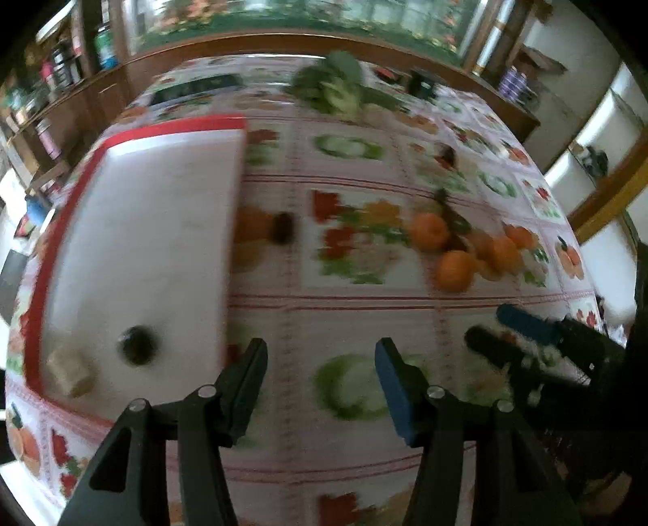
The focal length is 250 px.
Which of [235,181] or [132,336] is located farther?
[235,181]

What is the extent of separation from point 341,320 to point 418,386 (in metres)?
0.096

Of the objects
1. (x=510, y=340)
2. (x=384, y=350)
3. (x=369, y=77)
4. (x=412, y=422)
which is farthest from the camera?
(x=369, y=77)

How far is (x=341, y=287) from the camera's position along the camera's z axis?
183 mm

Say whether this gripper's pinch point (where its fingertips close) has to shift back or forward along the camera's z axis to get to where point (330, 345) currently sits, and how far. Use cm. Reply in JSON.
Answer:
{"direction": "forward", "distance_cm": 3.4}

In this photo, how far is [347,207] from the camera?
216mm

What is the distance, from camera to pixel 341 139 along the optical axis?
260 millimetres

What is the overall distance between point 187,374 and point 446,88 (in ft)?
2.500

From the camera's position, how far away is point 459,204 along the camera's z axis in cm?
24.7

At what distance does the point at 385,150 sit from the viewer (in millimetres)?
263

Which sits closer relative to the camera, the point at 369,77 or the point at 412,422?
the point at 412,422

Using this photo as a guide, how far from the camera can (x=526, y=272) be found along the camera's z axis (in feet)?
0.734

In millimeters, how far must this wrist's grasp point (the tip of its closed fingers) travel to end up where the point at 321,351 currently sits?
34

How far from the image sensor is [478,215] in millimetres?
245

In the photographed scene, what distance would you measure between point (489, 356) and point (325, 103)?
33.5cm

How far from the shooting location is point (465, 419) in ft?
0.209

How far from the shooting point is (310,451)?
13.2cm

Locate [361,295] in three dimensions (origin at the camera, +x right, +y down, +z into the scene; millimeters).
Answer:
(30, 12, 183)

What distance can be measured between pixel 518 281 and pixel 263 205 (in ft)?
0.921

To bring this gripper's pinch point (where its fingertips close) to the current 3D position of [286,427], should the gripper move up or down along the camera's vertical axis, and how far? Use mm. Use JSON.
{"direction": "down", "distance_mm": 60}

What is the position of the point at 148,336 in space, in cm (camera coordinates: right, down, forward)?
(-11.3, 3.8, 13.2)

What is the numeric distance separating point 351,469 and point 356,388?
0.192 ft

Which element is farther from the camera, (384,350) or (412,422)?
(384,350)

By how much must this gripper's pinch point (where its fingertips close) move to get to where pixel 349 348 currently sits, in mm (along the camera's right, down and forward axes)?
(20, 13, 35)

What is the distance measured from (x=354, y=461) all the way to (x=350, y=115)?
1.167ft

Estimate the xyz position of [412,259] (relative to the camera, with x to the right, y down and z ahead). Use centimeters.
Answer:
(7.9, -1.7, 20.3)

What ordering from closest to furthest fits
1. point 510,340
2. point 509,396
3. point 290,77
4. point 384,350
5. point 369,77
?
point 384,350 < point 509,396 < point 510,340 < point 290,77 < point 369,77
